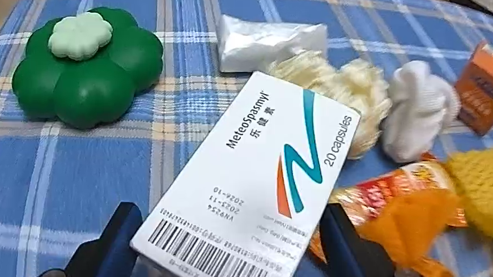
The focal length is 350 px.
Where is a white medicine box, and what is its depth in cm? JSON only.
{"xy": [256, 192], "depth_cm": 11.2}
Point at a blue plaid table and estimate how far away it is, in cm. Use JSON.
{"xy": [23, 175], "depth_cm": 16.3}
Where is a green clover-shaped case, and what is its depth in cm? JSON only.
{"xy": [85, 74], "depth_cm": 18.0}
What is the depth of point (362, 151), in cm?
17.3
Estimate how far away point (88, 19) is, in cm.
19.3
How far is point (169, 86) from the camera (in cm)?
21.7
